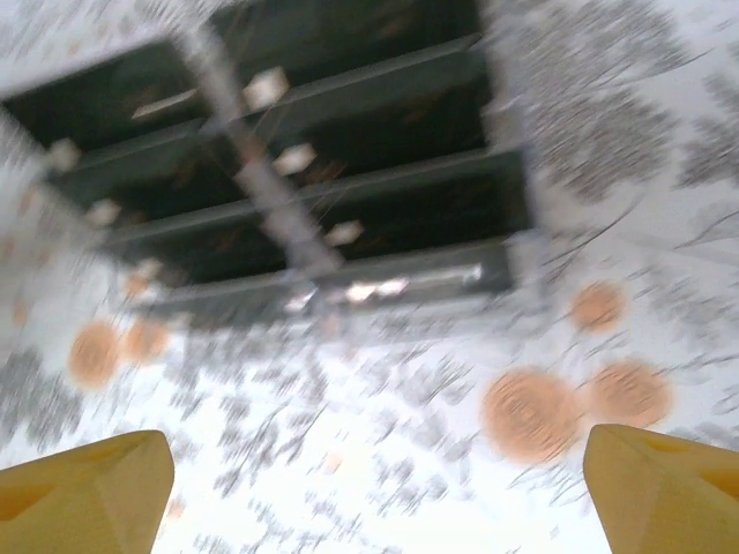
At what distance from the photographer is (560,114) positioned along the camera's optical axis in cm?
21.8

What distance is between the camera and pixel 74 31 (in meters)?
0.35

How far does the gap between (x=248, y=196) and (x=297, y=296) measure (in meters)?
0.05

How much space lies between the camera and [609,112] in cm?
21.1

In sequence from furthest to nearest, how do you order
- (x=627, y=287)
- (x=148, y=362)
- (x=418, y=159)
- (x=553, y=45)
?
1. (x=148, y=362)
2. (x=553, y=45)
3. (x=627, y=287)
4. (x=418, y=159)

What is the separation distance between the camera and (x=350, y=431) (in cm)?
22.1

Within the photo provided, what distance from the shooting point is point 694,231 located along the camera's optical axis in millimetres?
190

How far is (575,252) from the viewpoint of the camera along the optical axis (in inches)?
8.00

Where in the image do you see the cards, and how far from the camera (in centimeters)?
(346, 127), 16.2 centimeters

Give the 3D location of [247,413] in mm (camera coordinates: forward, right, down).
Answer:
(240, -67, 73)

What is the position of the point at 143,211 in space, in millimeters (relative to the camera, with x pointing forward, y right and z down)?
(201, -103, -29)

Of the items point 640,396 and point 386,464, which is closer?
point 640,396

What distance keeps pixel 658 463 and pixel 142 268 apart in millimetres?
215

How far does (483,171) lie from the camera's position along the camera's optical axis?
15.8 centimetres

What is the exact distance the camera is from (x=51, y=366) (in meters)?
0.29

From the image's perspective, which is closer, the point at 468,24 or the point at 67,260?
the point at 468,24

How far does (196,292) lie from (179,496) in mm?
123

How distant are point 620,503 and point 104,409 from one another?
0.28 metres
